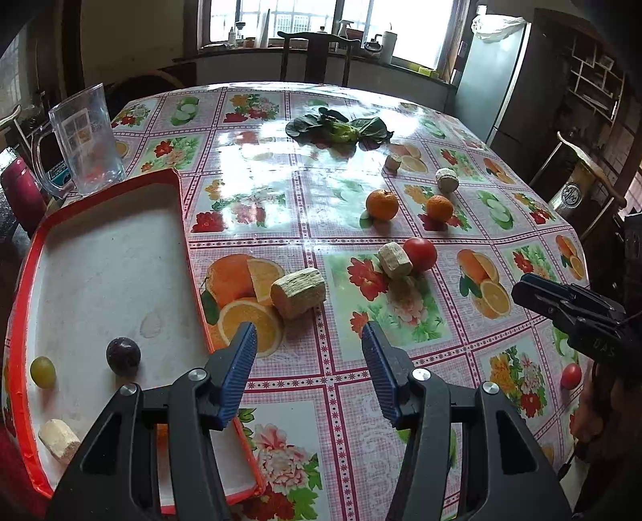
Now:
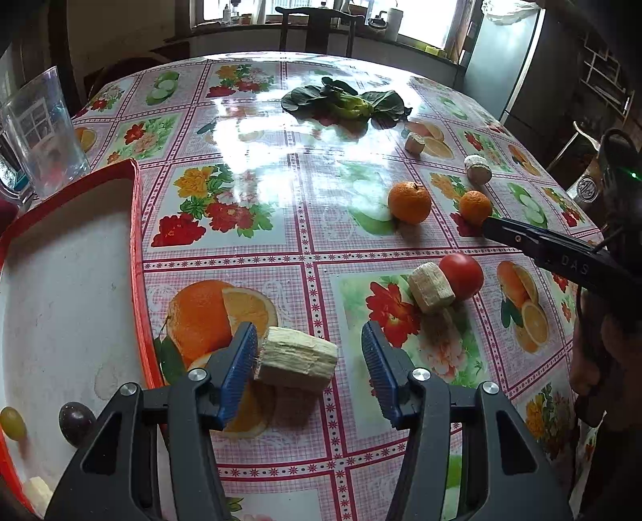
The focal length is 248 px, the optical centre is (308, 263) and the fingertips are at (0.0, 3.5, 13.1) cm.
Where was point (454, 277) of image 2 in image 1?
[414, 254]
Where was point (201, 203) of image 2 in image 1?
[228, 204]
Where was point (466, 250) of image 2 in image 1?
[429, 240]
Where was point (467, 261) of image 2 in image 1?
[425, 242]
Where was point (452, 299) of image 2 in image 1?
[409, 267]
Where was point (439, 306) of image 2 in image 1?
[402, 273]
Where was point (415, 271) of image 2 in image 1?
[381, 248]
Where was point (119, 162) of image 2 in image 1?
[155, 171]
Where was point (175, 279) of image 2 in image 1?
[212, 253]
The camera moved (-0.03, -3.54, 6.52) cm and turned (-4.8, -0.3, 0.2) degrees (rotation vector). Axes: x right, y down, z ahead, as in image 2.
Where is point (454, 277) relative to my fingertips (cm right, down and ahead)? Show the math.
Same point in image 1: (414, 254)
Lens distortion: too large to triangulate
Depth by eye ≈ 13.8 cm
Right of the camera ≈ 9.3 cm
Down from the camera ≈ 0.9 cm
From the fingertips = (right, down, depth) − fingertips = (9.3, 0.9, 13.8) − (0.0, 3.5, 13.1) = (9.3, -2.6, 0.7) cm
Between the fingers? no
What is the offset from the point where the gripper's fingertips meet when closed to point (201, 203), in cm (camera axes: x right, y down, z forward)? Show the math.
Same point in image 1: (228, 204)
Lens distortion: too large to triangulate
Depth by eye ≈ 17.5 cm
Right of the camera ≈ -8.3 cm
Down from the camera ≈ -4.6 cm
From the fingertips = (right, down, depth) − fingertips = (-8.3, -4.6, 17.5) − (0.0, 3.5, 13.1) = (-8.3, -8.1, 4.4) cm
Between the fingers? no
